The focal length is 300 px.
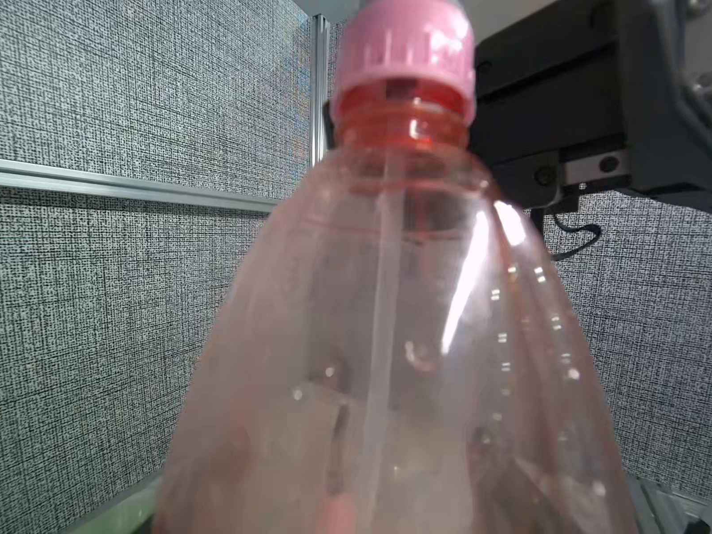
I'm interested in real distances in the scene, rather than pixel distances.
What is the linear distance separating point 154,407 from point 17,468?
0.166 m

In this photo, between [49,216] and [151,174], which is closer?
[49,216]

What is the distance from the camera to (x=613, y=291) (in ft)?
1.765

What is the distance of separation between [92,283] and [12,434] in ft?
0.645

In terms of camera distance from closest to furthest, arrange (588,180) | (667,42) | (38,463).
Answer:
(667,42) → (588,180) → (38,463)

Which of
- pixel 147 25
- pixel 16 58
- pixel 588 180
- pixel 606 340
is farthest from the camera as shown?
pixel 606 340

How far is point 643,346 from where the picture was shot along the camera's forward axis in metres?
0.520

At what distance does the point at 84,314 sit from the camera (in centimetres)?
42.6

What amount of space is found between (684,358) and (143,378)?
0.909 meters

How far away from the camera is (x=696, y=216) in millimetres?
479

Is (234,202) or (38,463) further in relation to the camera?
(234,202)

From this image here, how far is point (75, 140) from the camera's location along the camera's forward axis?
39.8 cm

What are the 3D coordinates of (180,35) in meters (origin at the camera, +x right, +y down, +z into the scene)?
(-0.297, -0.365, 0.502)

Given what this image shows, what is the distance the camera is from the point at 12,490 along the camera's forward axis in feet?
1.225

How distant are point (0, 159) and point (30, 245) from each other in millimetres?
98

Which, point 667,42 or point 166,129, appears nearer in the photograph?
point 667,42

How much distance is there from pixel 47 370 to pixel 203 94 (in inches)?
18.75

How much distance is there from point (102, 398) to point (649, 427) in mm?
914

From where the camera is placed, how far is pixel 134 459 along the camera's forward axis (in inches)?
19.56

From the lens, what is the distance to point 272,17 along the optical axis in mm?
662

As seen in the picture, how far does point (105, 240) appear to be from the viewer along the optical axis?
438mm

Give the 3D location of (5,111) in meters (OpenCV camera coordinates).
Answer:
(-0.409, -0.169, 0.342)

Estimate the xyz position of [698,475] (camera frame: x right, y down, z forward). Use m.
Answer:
(0.568, 0.325, 0.493)
